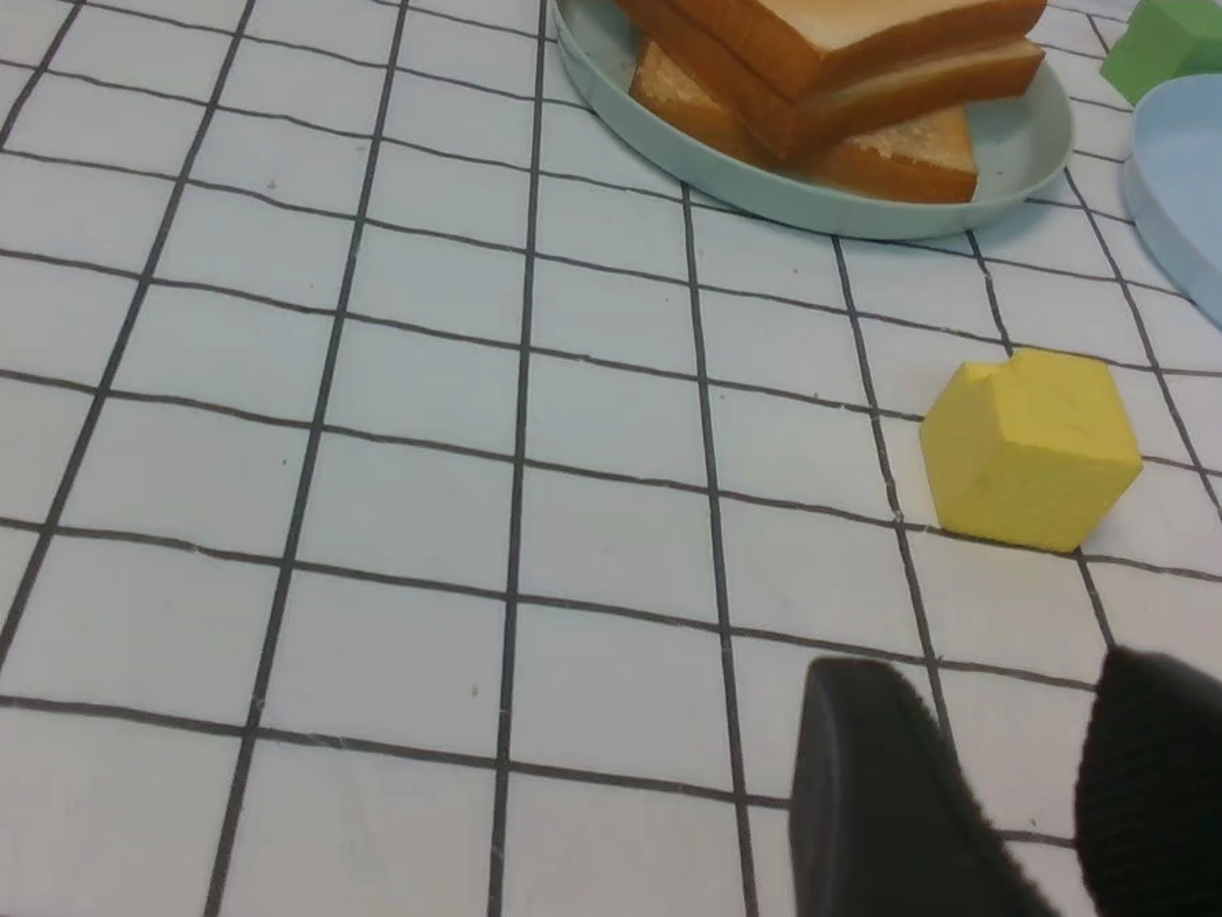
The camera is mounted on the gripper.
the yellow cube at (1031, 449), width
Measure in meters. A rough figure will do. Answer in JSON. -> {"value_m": 0.05}
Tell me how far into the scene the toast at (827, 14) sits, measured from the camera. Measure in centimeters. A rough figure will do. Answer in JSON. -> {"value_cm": 36}
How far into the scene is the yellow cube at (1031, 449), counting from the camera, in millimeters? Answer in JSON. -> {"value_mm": 281}
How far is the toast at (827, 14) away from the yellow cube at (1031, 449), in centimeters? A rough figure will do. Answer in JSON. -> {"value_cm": 15}
